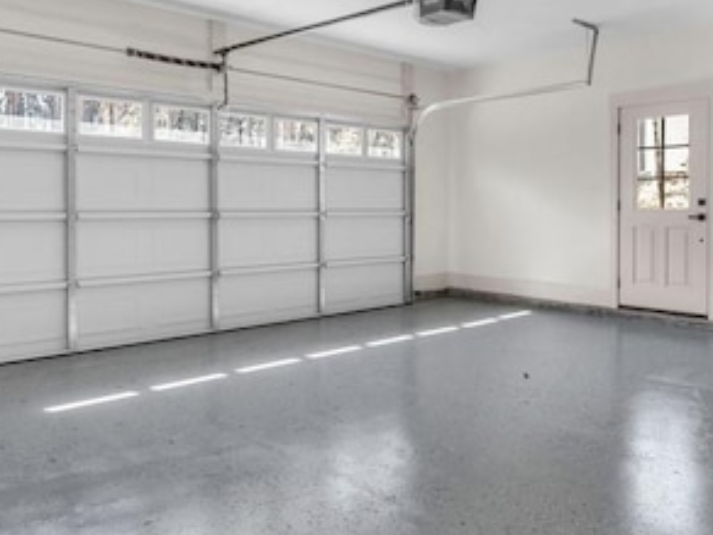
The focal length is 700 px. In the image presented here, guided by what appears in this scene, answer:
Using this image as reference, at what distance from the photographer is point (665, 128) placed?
6177 millimetres

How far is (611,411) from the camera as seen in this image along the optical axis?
3651 mm

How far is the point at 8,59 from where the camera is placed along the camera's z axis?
5304mm

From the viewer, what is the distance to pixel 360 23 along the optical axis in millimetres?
6239

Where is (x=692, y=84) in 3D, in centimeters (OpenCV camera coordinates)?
(303, -166, 586)

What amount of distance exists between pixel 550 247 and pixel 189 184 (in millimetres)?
3713

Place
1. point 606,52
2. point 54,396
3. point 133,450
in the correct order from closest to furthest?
1. point 133,450
2. point 54,396
3. point 606,52

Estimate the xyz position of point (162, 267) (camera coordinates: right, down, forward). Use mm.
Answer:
(-1575, -25, 6169)

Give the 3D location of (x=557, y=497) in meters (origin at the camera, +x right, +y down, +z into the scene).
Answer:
(0.77, 0.86, 2.61)

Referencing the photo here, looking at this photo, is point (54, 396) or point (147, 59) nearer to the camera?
point (54, 396)

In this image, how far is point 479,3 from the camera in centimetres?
545

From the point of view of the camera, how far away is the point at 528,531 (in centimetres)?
235

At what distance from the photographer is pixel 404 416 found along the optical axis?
3749 millimetres

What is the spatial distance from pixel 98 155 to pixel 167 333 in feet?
5.13

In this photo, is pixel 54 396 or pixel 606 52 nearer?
pixel 54 396

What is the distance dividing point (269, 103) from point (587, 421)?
444cm

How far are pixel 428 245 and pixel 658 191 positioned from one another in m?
2.84

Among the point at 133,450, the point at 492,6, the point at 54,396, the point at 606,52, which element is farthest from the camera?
the point at 606,52

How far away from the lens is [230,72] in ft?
21.2

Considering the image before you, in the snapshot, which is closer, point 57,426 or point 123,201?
point 57,426

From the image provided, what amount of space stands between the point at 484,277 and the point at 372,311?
147 cm

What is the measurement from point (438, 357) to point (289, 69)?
333 cm

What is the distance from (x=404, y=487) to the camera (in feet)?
9.18
